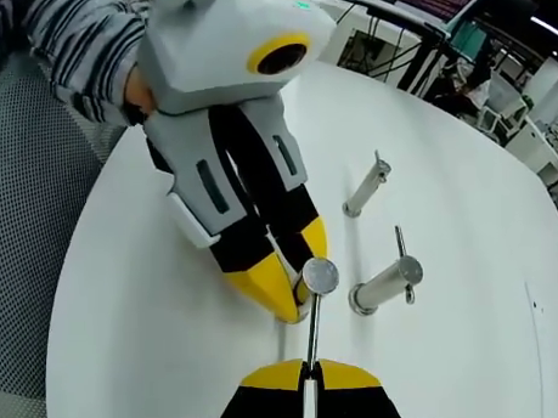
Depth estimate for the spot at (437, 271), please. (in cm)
22.1 cm, roughly.
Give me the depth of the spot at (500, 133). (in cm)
It's about 229.9 cm away.
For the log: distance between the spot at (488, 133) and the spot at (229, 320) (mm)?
~2711 mm
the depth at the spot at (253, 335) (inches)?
6.2 in or so.
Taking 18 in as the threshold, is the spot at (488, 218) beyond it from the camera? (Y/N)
N
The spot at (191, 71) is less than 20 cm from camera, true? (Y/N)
Y
